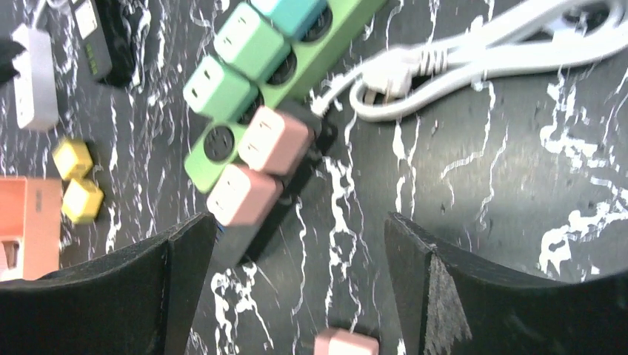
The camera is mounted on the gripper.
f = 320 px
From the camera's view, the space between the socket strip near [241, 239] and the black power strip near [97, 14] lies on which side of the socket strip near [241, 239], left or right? Left.
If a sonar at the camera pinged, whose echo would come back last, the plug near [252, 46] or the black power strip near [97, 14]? The black power strip.
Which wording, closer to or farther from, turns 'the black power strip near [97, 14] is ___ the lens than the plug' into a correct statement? Farther from.
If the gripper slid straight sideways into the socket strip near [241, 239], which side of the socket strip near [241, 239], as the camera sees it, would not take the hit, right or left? Left.
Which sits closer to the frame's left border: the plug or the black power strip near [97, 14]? The black power strip.
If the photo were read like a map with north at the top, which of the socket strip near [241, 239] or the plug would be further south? The socket strip.
